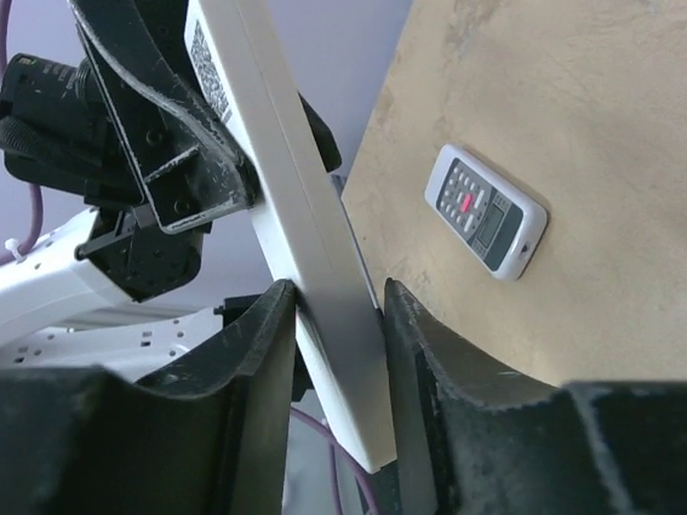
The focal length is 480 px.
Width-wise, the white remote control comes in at 52mm.
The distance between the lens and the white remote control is 311mm.
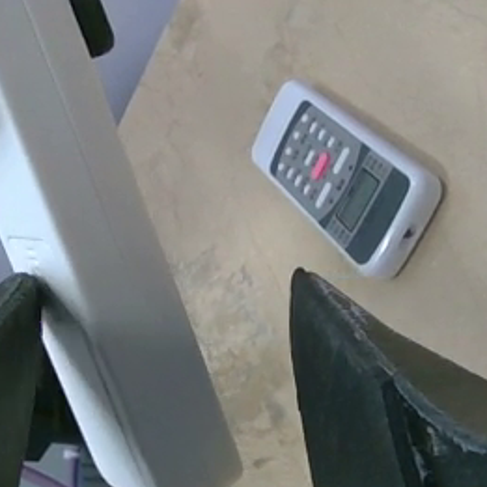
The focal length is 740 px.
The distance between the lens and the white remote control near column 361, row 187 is 337mm.
